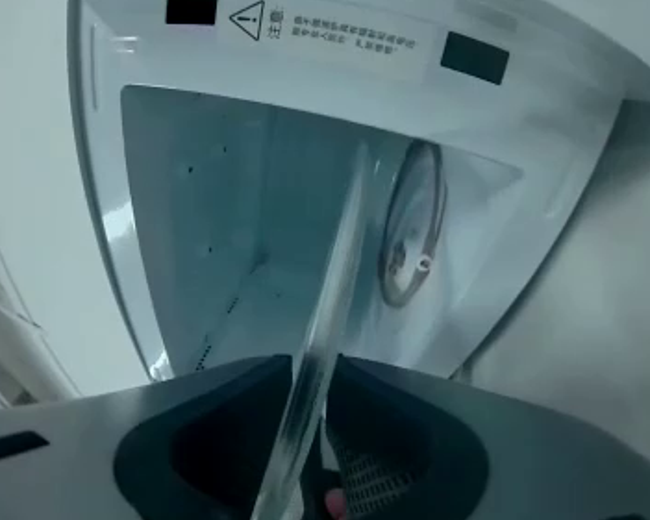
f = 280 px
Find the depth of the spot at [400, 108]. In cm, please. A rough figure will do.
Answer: 8 centimeters
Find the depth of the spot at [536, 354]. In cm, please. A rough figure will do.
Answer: 13 centimeters
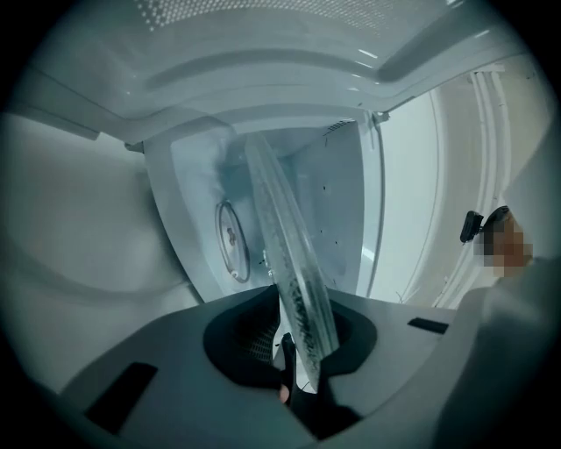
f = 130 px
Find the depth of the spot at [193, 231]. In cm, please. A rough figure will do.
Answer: 11 centimeters
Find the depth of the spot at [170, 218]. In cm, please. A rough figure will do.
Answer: 10 centimeters
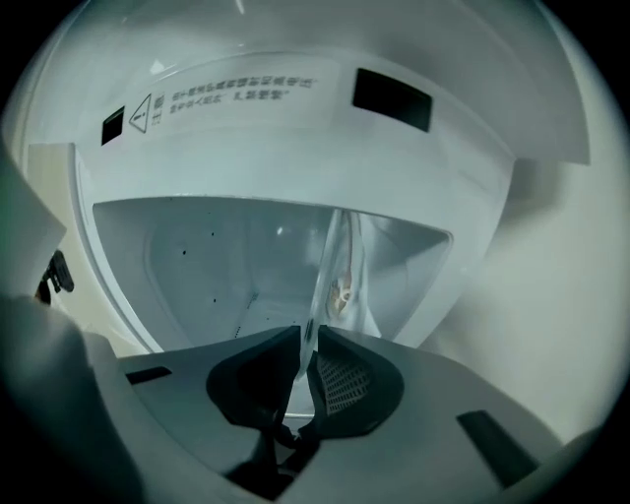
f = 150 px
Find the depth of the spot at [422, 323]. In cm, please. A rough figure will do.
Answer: 6 centimeters
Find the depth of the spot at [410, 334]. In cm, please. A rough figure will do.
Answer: 7 centimeters
